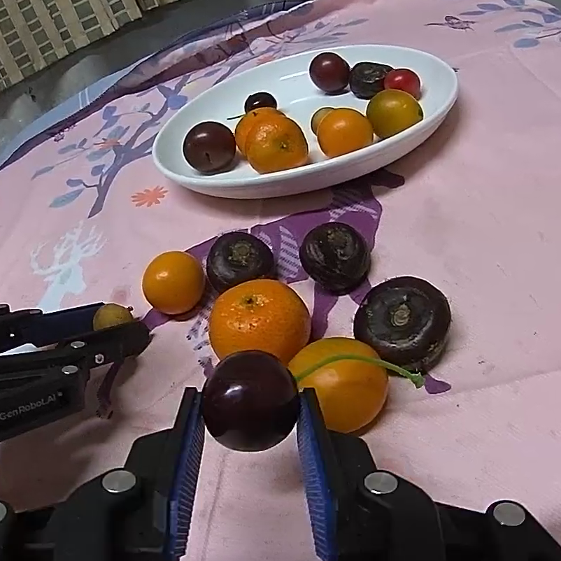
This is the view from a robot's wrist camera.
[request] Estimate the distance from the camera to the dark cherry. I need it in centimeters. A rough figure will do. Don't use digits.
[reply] Eleven centimetres
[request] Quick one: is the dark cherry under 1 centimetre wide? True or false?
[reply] False
